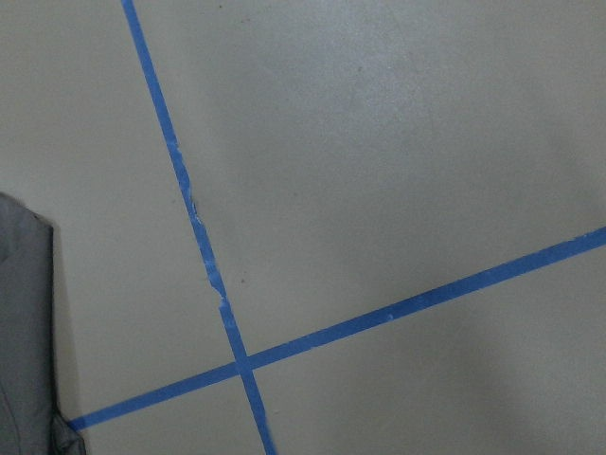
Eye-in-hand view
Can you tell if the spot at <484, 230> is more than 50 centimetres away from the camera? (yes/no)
no
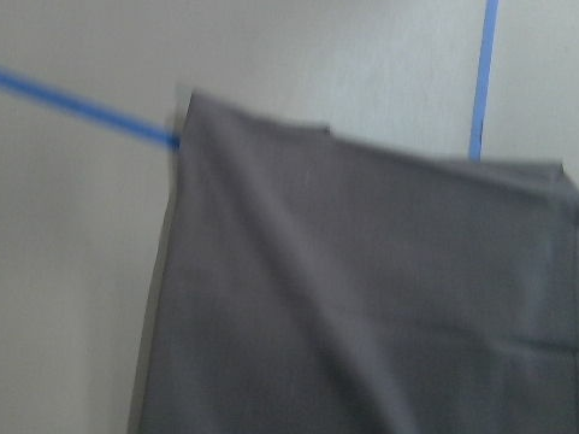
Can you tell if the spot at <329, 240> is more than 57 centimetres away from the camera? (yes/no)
no
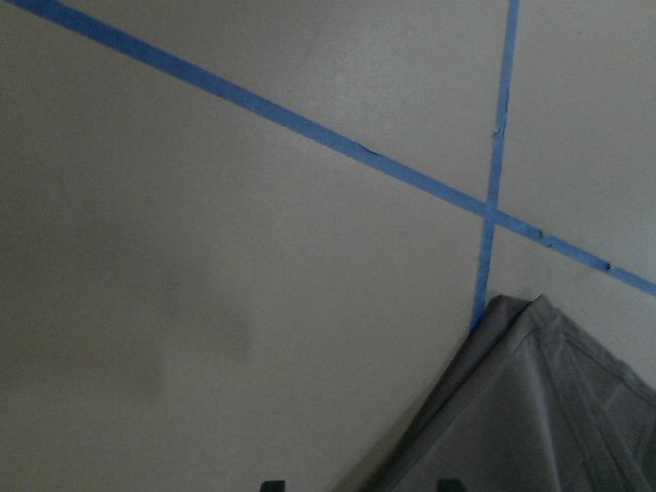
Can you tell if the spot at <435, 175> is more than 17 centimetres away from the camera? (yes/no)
yes
